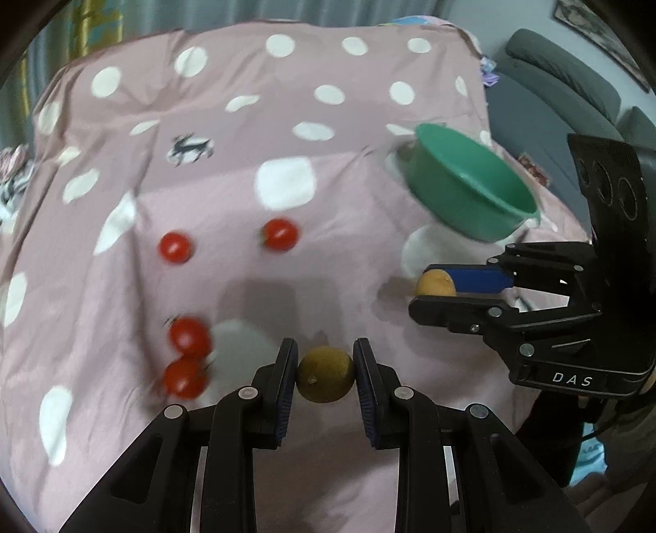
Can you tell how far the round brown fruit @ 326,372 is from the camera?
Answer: 10.1 cm
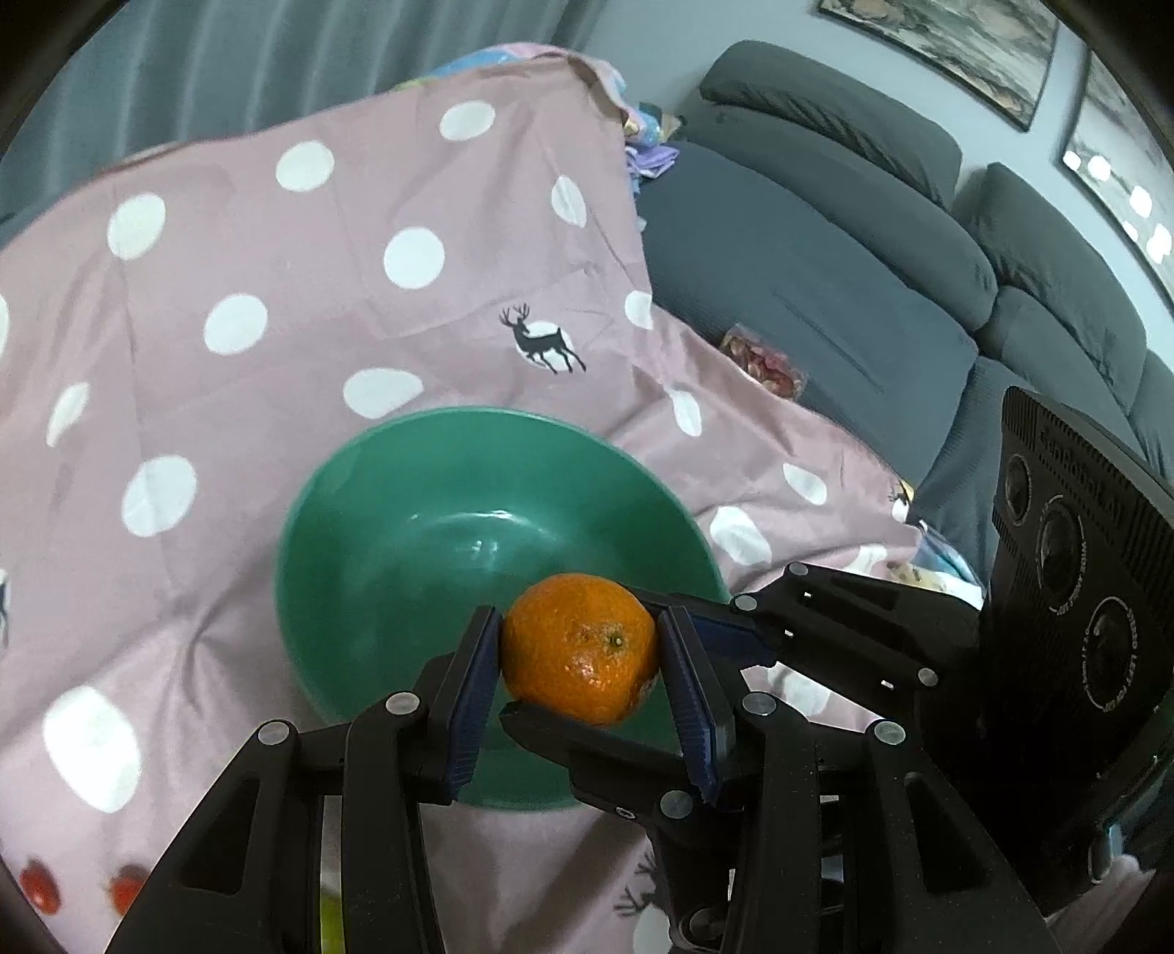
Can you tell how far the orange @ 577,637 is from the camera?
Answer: 10.1 cm
